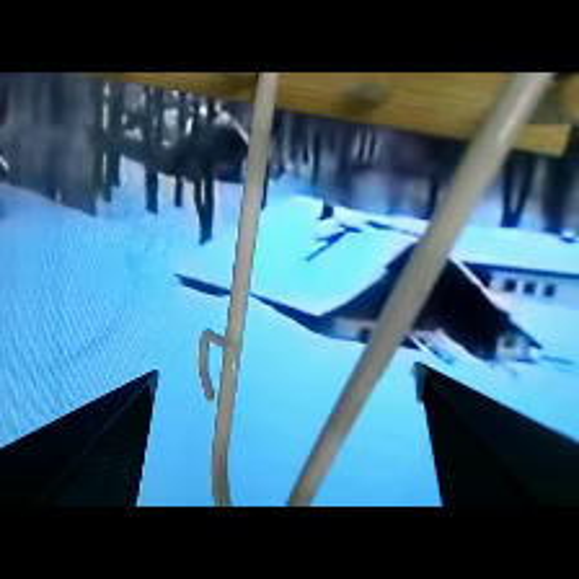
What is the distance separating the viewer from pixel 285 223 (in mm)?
257

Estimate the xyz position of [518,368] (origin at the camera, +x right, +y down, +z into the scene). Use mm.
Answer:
(103, 29, 257)

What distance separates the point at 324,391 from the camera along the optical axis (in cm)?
27.4

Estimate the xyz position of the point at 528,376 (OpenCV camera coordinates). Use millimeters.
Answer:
(107, 32, 257)

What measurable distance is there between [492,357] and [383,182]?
3.40 inches

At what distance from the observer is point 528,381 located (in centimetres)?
25.7

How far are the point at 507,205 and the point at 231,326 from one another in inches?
4.87

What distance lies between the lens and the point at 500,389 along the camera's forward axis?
0.260 m

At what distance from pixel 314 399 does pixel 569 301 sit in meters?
0.113

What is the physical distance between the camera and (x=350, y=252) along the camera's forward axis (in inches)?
10.08

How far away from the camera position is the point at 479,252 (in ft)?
0.829

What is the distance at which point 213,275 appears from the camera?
10.44 inches

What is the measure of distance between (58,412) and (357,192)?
0.588 feet

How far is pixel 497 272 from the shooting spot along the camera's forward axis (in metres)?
0.252

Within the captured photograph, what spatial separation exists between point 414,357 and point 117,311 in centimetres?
13.3

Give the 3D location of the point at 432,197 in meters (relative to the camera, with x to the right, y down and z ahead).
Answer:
(0.065, -0.040, 0.247)

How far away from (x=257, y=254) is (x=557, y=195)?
4.74 inches

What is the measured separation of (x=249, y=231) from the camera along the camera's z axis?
25.7 cm
